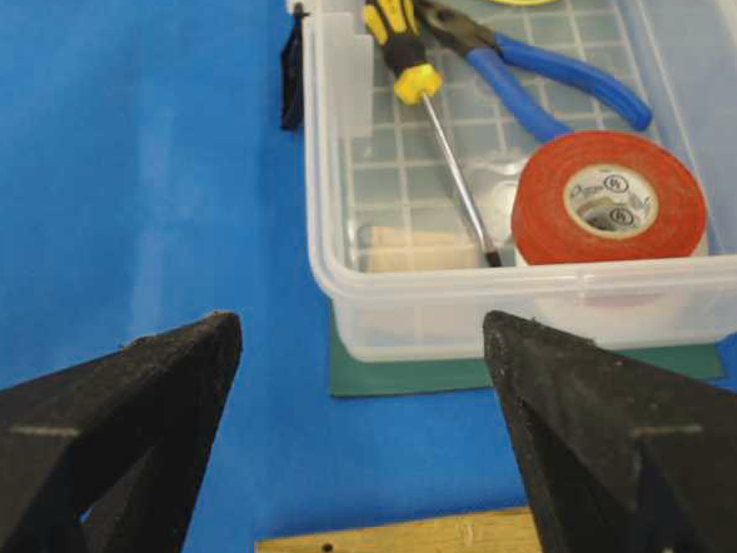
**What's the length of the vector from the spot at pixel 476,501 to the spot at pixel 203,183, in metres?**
My estimate is 0.200 m.

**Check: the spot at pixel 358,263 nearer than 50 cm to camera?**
yes

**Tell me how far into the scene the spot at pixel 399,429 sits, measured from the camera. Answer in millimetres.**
331 mm, roughly.

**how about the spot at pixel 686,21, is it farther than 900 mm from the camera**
no

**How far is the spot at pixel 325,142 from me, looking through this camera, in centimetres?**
Maybe 30.5 cm.

